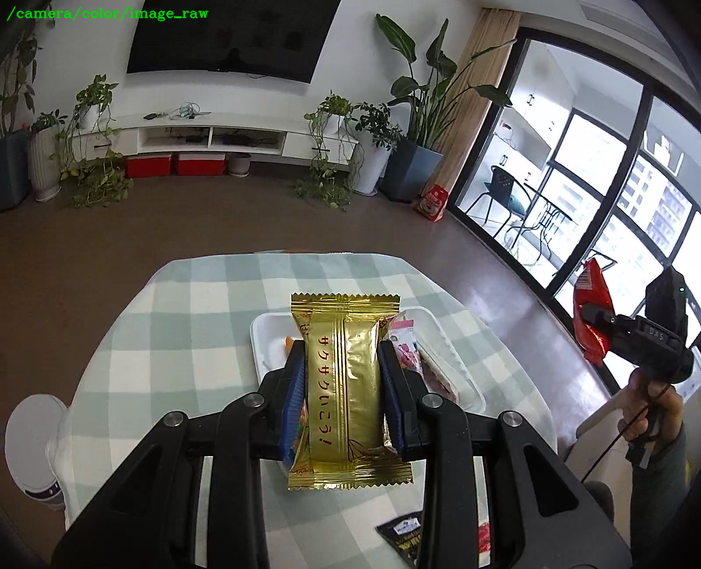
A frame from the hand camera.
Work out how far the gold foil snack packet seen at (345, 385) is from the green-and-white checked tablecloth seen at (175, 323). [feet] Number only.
0.9
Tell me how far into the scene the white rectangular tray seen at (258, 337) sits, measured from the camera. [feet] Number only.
1.0
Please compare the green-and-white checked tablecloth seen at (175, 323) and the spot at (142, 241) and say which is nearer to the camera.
green-and-white checked tablecloth seen at (175, 323)
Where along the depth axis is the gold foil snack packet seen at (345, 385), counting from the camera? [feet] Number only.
0.3
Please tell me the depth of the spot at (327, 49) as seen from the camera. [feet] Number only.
4.7
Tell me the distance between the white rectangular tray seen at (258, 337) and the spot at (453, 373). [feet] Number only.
0.9
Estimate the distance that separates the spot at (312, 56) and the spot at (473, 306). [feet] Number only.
6.6
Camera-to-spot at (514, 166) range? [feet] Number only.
8.5
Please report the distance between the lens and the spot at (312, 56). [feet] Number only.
4.7
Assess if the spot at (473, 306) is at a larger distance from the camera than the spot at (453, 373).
Yes
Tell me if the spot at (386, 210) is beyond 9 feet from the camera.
No
